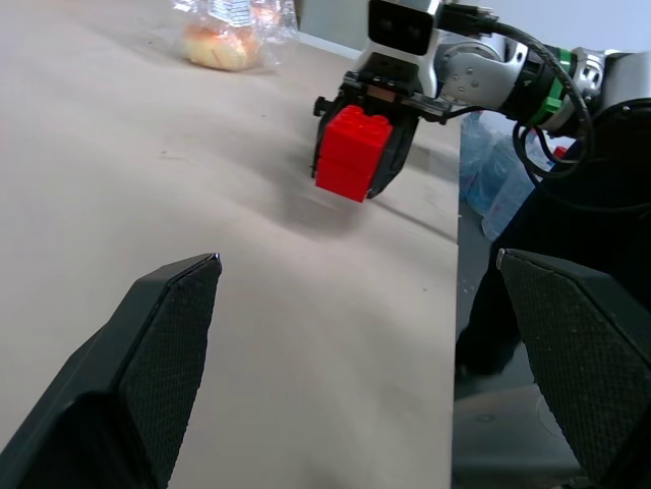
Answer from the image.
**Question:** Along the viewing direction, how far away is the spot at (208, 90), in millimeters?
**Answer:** Estimated at 383mm.

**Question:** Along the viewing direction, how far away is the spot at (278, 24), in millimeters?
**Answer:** Estimated at 449mm.

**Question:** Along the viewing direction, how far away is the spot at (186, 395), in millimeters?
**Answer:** Estimated at 78mm.

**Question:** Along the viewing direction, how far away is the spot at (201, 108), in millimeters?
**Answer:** Estimated at 346mm.

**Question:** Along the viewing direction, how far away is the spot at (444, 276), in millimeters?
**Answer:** Estimated at 243mm.

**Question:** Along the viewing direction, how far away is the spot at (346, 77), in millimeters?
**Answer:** Estimated at 273mm.

